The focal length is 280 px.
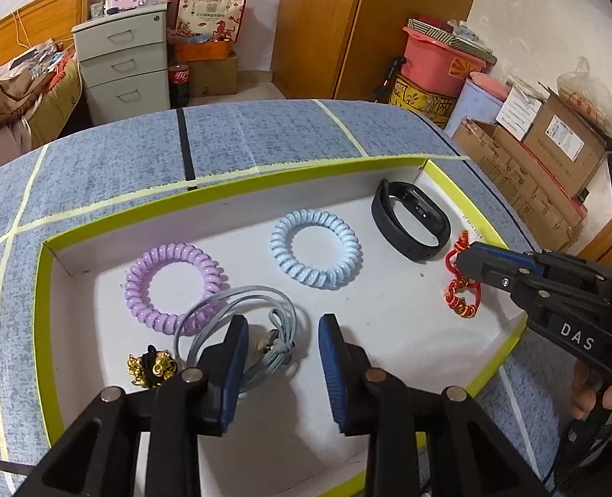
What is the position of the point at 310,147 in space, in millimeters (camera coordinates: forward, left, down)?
(230, -5, -88)

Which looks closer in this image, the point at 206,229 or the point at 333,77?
the point at 206,229

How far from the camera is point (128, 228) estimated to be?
0.402 ft

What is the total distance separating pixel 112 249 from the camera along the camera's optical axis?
0.12 meters

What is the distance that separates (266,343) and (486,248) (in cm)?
13.7

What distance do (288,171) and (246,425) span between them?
5.32 inches

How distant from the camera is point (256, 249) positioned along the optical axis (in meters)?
0.16

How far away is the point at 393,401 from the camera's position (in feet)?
0.22

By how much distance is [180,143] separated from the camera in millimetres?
202

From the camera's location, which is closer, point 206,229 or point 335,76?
point 206,229

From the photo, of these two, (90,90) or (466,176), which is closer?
(466,176)

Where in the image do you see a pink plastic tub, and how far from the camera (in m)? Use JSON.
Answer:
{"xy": [438, 60], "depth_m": 0.702}

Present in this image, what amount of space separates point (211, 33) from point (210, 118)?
1298 millimetres

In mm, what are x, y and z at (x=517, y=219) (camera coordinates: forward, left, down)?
(254, -253, -35)

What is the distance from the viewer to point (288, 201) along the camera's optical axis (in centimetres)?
16.8

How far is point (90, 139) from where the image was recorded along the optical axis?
19.0cm

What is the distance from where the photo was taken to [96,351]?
10.0 centimetres

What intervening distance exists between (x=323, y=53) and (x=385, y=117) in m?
0.84
